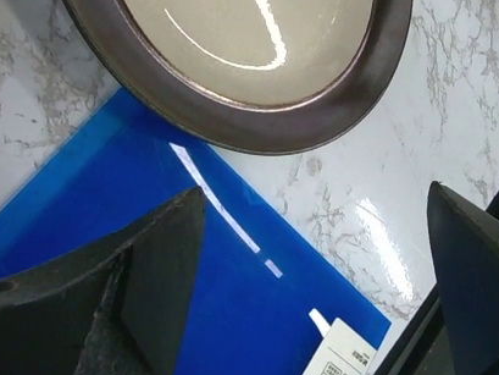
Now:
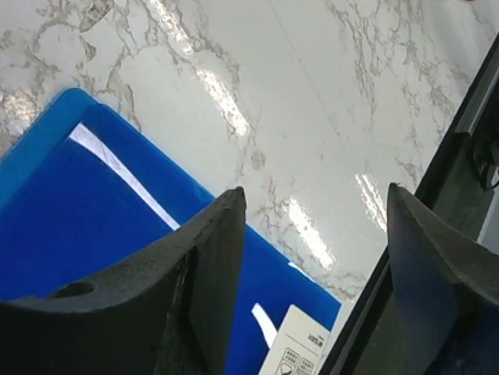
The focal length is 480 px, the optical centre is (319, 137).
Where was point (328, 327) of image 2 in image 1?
[375, 346]
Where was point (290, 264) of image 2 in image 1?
[340, 275]
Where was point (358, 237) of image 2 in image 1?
[416, 254]
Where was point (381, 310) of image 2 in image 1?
[436, 334]
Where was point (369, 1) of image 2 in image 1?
[447, 6]
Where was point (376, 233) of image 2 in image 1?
hidden
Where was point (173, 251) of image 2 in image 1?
on the gripper
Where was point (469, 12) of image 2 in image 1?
out of view
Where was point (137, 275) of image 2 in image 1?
on the gripper
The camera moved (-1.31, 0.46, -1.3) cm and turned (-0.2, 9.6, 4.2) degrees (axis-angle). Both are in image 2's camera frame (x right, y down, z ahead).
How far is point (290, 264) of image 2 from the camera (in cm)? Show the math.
Match in image 1: (340, 275)
Lens distortion: small
Corrected for the turn = (340, 275) rotated by (0.2, -9.6, -4.2) degrees = (269, 275)
Parallax in x = 269 - 290 = -21 px
Pixels from centre = 269 - 319 = -50 px
Depth = (focal length * move right - pixels from centre * move ahead) / parallax = (480 * (-1.31) - (-50) * (-1.3)) / (-21) = (-628.8 - 65) / (-21) = -693.8 / (-21) = 33.0 cm
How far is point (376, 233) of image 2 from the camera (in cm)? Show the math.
Match in image 1: hidden, so can't triangulate
Depth by eye ~ 43.2 cm
